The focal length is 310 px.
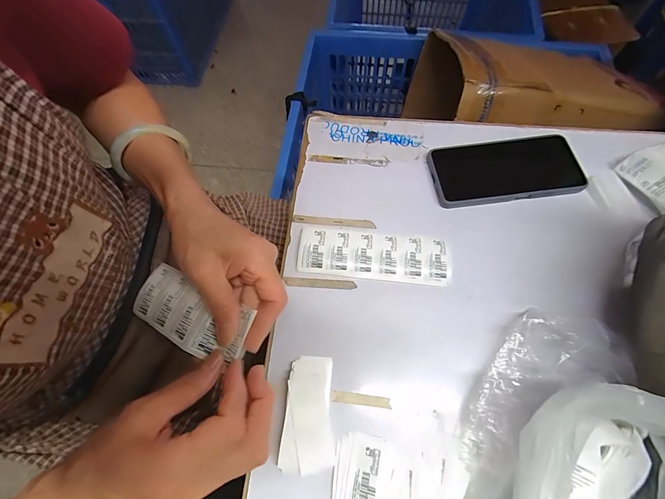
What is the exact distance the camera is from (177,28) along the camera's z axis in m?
1.281

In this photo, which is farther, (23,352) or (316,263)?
(316,263)

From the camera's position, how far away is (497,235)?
0.411 m

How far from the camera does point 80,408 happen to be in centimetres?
27.6

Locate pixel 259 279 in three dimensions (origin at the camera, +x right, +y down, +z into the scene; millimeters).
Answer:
(-53, 22, 221)

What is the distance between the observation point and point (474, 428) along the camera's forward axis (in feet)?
0.836

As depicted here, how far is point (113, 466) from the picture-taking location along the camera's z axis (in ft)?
0.553

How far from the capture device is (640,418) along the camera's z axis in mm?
185

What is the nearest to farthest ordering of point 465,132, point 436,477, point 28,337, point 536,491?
point 536,491 < point 28,337 < point 436,477 < point 465,132

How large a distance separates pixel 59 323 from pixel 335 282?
0.227 m

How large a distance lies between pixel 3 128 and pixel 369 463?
330 millimetres

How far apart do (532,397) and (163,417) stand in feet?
0.911

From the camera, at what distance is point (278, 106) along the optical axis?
1.469 metres

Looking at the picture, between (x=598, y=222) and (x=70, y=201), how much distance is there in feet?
1.658

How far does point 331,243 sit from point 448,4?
63.49 inches

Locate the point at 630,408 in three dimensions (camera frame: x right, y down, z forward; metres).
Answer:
(0.181, 0.096, 0.186)

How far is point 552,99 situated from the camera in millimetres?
573

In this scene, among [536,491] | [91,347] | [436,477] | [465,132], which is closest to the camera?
[536,491]

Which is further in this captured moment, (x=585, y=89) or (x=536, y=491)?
(x=585, y=89)

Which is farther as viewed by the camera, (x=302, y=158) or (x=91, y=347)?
(x=302, y=158)

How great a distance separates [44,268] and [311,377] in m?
0.212

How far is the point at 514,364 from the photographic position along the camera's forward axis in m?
0.265

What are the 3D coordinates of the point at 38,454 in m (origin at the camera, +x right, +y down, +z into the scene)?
(-0.289, 0.201, 0.301)
